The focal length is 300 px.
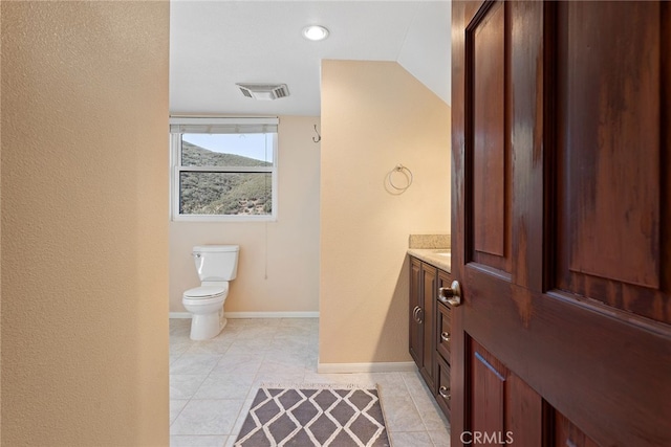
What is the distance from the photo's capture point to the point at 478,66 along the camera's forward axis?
2.48 feet

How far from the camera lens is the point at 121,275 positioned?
753 millimetres

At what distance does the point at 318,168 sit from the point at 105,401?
2.92m

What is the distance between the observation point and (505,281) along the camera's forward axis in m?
0.63

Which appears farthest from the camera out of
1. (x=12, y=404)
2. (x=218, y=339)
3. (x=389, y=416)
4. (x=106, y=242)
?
(x=218, y=339)

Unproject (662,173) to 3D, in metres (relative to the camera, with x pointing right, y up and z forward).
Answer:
(0.38, 0.06, 0.35)

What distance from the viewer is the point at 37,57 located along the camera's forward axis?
21.1 inches

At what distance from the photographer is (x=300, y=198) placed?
3.42m

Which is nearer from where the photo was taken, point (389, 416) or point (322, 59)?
point (389, 416)

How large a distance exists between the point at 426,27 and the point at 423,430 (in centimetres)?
229

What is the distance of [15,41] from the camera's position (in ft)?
1.65

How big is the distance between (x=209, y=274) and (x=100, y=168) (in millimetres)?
2696

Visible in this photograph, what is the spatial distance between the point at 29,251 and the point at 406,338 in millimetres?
2187

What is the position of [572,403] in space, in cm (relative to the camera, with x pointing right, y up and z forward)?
(36, -27, 45)

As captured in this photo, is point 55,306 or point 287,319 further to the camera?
point 287,319

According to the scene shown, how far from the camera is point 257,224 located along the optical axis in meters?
3.41

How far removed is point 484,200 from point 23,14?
0.97 metres

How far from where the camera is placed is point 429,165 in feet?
7.41

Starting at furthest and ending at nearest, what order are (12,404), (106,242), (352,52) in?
(352,52)
(106,242)
(12,404)

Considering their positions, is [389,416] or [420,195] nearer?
[389,416]

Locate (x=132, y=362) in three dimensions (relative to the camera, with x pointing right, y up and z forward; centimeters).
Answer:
(-54, -37, 80)

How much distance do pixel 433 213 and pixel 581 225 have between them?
1846mm

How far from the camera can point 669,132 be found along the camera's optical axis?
34 cm
